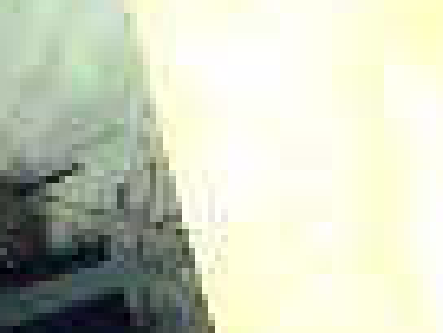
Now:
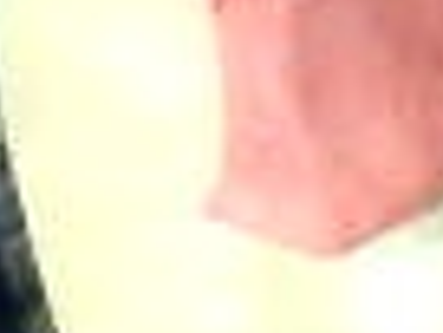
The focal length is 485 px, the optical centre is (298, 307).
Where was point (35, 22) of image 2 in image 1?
[258, 223]
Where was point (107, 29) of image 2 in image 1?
[368, 273]
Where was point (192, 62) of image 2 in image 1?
out of view
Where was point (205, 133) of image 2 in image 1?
out of view
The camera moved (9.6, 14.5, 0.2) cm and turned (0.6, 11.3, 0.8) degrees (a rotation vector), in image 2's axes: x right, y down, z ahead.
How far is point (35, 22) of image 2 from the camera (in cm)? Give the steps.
Same point in image 1: (258, 223)
Lens distortion: too large to triangulate
Estimated depth ≈ 27.2 cm
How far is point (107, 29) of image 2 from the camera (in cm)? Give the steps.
Same point in image 1: (368, 273)
Lens distortion: too large to triangulate
Estimated depth ≈ 24.5 cm
